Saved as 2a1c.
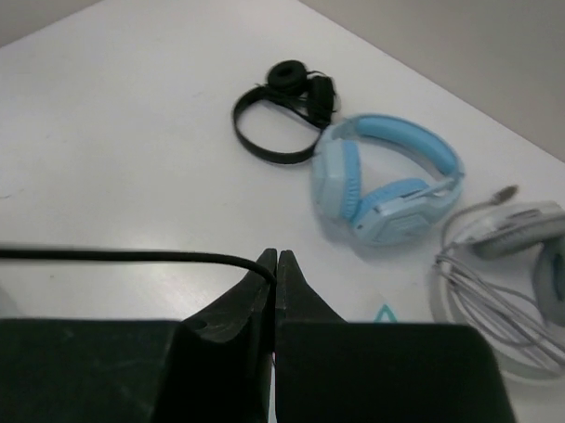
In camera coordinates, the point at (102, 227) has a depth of 47 cm.
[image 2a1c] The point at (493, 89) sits 59 cm from the camera.
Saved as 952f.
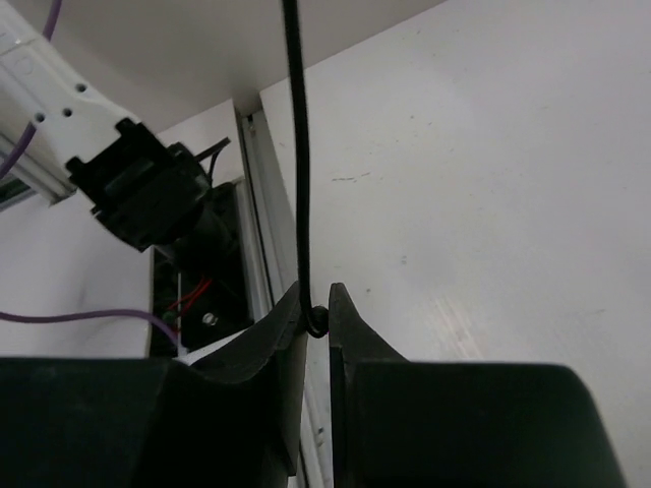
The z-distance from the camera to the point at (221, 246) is 39 cm.
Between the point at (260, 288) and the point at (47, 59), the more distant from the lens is the point at (260, 288).
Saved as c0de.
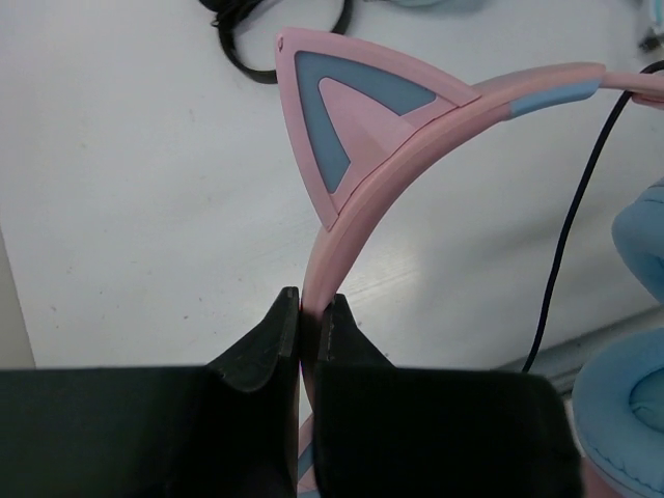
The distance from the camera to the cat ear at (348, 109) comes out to 10 cm.
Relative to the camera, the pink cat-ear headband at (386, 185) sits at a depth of 11 cm.
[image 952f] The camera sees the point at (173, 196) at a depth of 31 cm.
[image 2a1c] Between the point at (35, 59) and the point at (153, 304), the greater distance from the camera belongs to the point at (35, 59).
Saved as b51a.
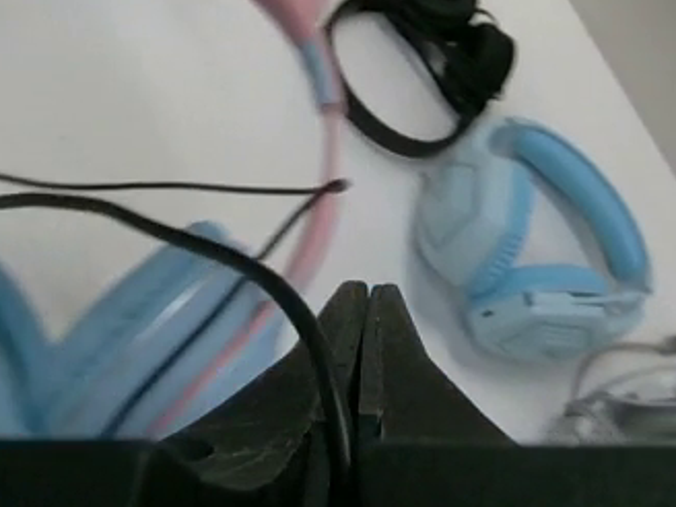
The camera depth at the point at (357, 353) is 11 cm.
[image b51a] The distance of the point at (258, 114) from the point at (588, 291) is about 27 cm.
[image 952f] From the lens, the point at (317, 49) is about 57 cm away.
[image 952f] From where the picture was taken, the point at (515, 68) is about 43 cm away.
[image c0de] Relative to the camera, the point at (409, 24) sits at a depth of 41 cm.
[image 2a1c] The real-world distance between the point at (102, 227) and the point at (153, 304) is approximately 13 cm.
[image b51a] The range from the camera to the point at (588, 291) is 57 cm.
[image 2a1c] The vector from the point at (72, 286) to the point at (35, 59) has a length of 41 cm.
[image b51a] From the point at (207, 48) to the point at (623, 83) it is 45 cm.
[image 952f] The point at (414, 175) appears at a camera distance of 39 cm.
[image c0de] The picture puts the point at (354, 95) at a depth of 10 cm.
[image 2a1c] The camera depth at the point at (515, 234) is 42 cm.
